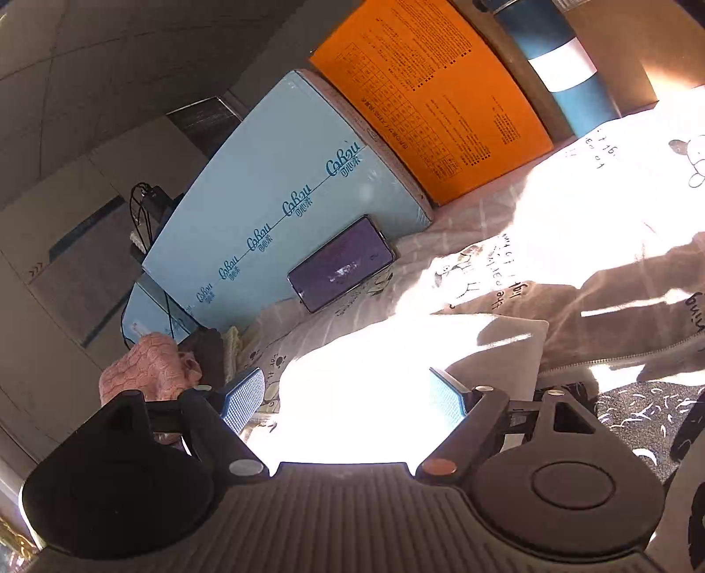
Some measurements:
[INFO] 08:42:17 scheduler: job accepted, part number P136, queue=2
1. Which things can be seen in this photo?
There are light blue boxes, an orange box, a dark phone-like device, a blue and white cylinder, pink fabric, black cables, printed and white cloth, and a black gripper.
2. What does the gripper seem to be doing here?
It seems to be reaching toward a piece of white fabric on a cloth-covered surface, perhaps to pick it up or fold it.
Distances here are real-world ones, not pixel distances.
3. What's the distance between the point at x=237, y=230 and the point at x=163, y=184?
290.5 centimetres.
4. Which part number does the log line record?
The log line records part number P136.
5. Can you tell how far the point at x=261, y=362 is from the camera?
45.9 centimetres.
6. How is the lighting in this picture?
Harsh sunlight, with overexposed white patches and strong shadows.
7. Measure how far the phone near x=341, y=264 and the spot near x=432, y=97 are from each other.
25.4 centimetres.
